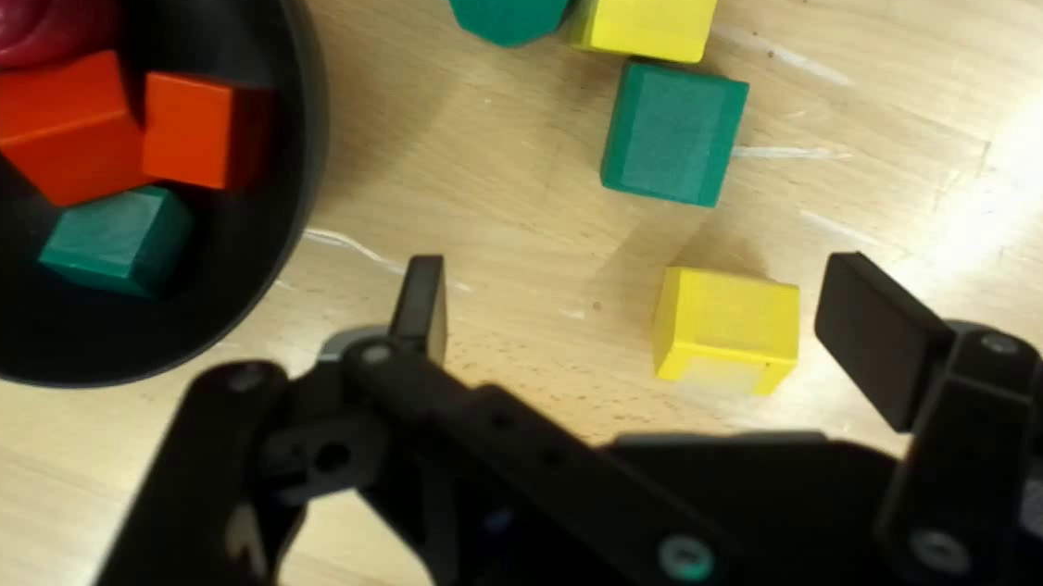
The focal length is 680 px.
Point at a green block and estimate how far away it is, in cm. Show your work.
Location: (119, 239)
Edges: (92, 287), (142, 188)
Size in the image = √((142 − 92)² + (287 − 188)²) = 111 px
Physical size ≈ 3.7 cm
Depth = focal length × physical size / size in the image = 680 × 3.7 / 111 = 22.7 cm
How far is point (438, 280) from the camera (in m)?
0.14
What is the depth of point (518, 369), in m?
0.27
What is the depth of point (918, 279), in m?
0.25
